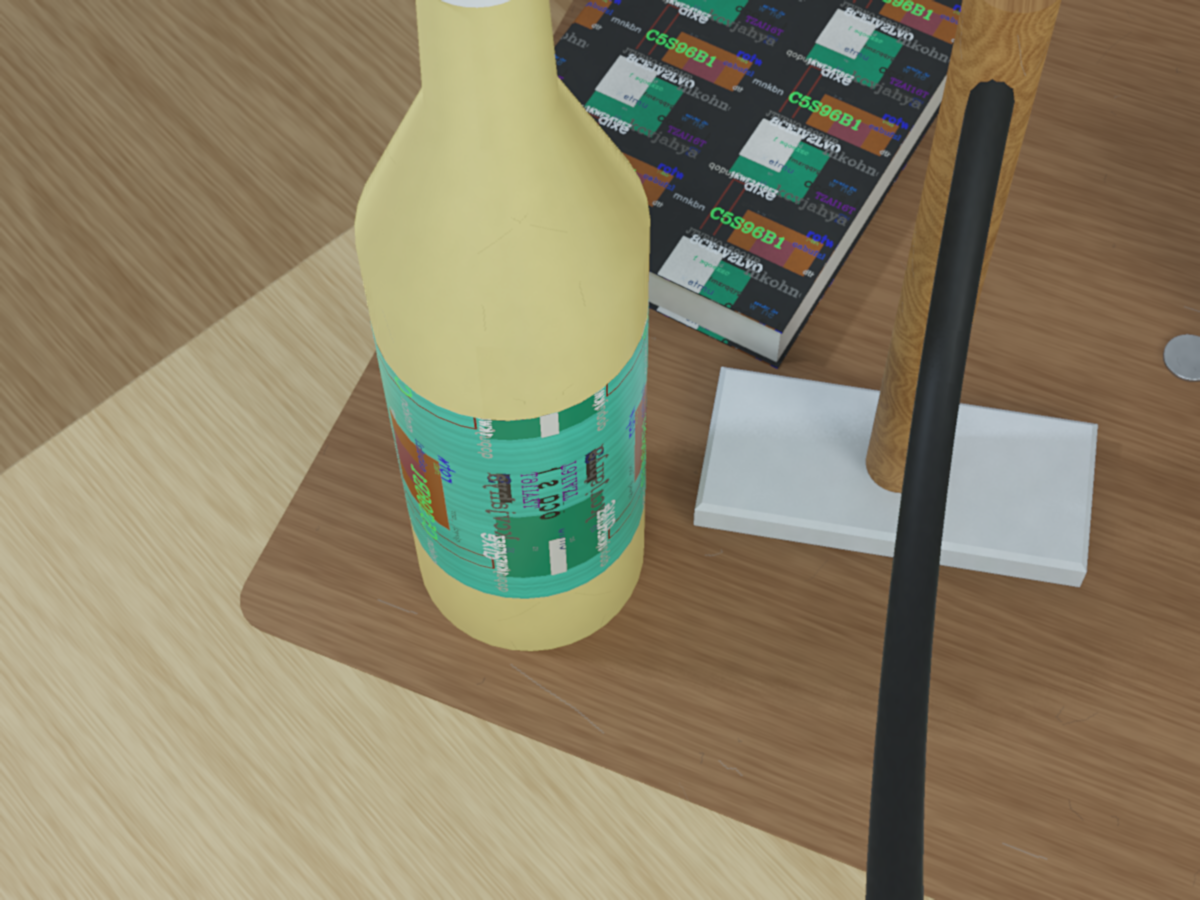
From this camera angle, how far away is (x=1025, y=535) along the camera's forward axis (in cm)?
66.7

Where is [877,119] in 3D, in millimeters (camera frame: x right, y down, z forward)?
(102, -121, 741)

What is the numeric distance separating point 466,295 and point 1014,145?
14.6 cm

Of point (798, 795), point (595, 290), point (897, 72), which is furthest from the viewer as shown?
point (897, 72)

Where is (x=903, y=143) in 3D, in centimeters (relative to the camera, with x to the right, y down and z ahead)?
(11.2, -11.3, 74.6)

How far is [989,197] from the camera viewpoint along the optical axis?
1.677ft

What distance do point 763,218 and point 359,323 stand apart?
0.150m

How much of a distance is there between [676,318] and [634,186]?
21.2 cm

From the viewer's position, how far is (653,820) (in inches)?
25.06

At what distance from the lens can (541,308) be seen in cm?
49.8

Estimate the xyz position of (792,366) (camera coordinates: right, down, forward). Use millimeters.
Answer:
(68, -30, 718)

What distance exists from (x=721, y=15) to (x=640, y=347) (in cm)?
25.9

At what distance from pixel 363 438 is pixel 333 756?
0.384ft

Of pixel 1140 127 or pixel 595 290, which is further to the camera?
pixel 1140 127

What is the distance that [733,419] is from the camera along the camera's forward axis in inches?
27.16

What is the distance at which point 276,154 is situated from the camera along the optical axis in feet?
5.499

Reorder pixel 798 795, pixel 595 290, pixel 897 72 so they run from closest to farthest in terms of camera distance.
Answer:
pixel 595 290 → pixel 798 795 → pixel 897 72

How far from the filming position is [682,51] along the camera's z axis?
0.758m

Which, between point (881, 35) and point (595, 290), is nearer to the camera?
point (595, 290)

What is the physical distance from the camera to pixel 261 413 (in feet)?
2.333

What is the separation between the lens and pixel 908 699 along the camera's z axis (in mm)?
466

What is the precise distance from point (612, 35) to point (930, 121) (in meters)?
0.125

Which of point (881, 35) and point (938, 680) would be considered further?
point (881, 35)
